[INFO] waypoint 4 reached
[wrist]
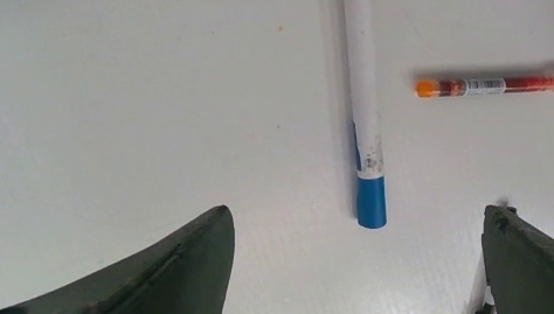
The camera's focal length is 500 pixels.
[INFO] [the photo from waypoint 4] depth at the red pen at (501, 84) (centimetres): 28.8
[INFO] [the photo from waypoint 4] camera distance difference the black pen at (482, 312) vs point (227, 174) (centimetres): 7.8
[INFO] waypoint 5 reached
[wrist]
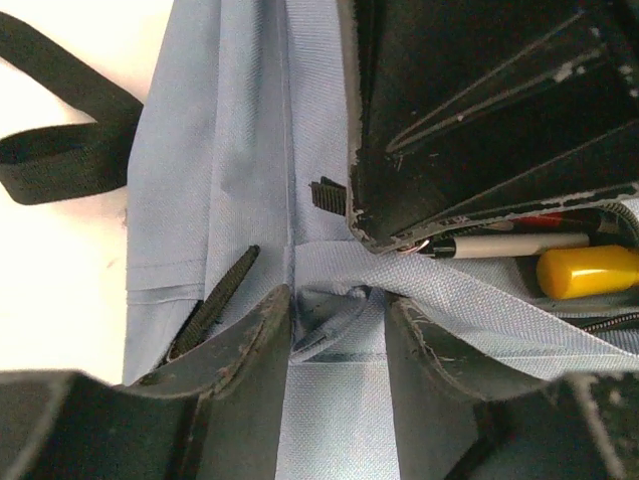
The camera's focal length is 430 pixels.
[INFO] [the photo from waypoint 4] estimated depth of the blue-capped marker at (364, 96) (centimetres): 26.2
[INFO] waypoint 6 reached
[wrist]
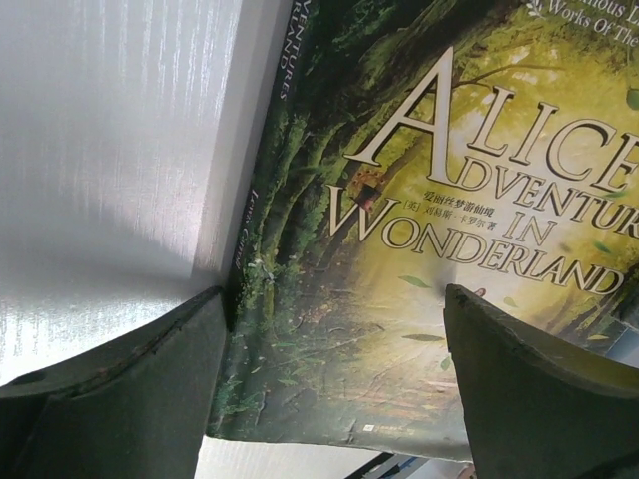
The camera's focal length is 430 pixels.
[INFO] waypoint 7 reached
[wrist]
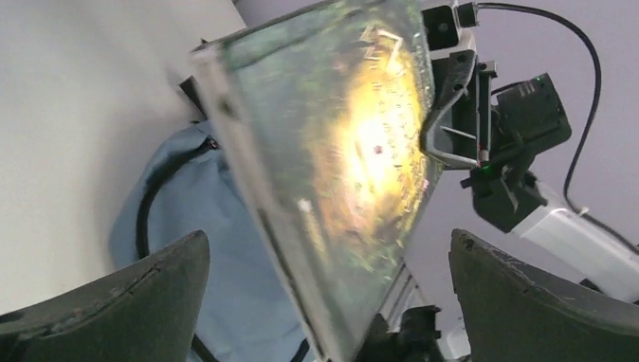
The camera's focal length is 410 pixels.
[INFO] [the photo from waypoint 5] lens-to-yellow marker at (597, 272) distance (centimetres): 17.3
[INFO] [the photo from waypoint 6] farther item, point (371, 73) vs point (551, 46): point (551, 46)
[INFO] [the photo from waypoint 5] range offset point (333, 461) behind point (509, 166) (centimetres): 8.5
